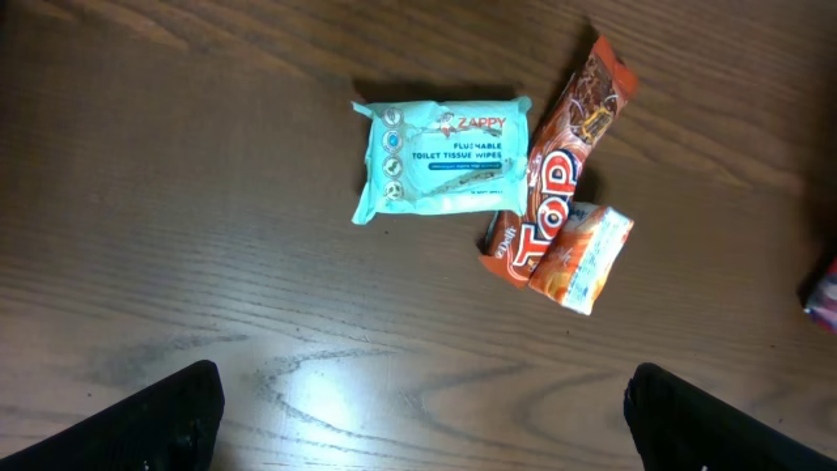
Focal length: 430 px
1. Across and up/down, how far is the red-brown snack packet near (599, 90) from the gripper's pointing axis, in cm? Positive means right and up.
[+12.3, +3.4]
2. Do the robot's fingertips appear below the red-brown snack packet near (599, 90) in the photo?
Yes
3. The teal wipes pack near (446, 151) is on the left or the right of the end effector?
right
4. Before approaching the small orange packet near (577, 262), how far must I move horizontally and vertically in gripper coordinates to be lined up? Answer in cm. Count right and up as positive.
[+10.5, -7.0]
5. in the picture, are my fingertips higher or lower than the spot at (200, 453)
Higher
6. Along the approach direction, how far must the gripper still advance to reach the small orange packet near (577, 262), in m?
0.180
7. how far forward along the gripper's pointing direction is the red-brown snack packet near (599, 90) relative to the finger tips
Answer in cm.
23.6
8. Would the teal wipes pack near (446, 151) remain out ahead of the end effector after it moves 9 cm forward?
Yes
